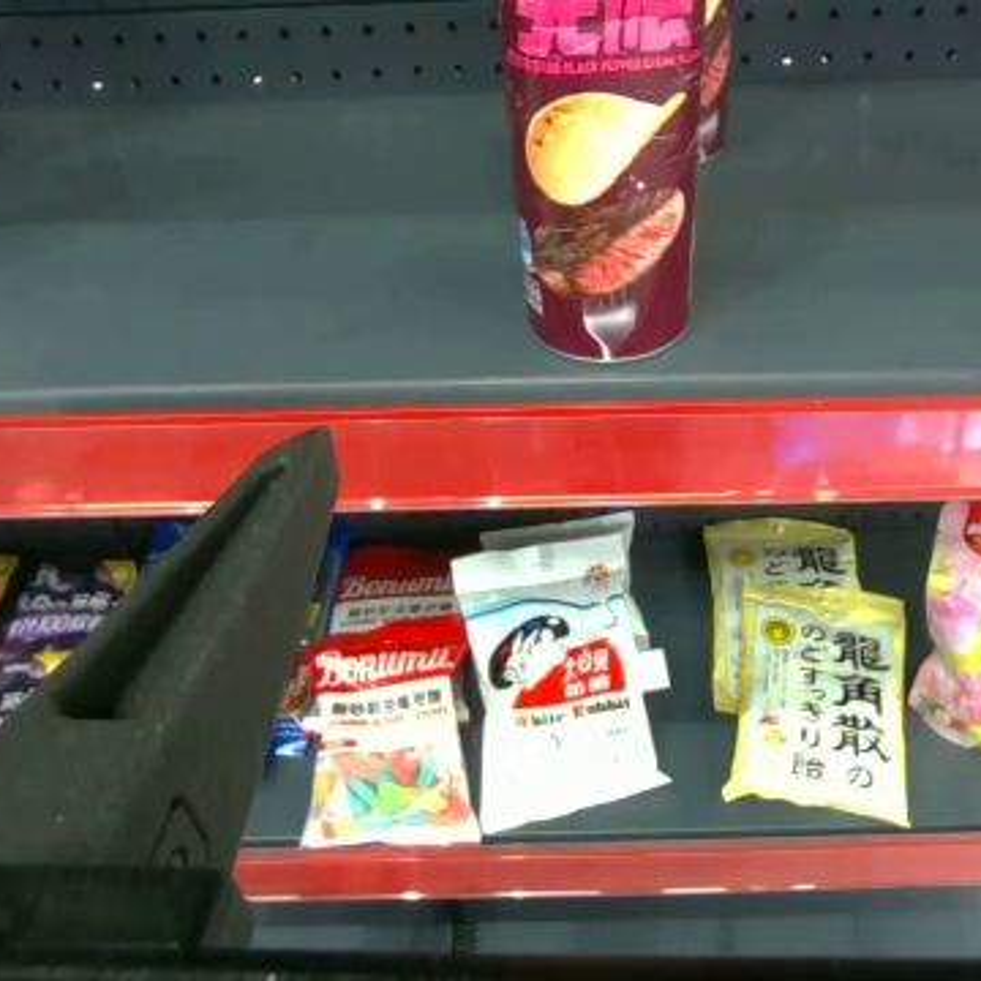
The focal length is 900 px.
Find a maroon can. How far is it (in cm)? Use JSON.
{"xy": [600, 55], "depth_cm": 26.3}
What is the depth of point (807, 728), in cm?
66.6
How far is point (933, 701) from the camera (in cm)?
67.9
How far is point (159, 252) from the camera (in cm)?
42.0
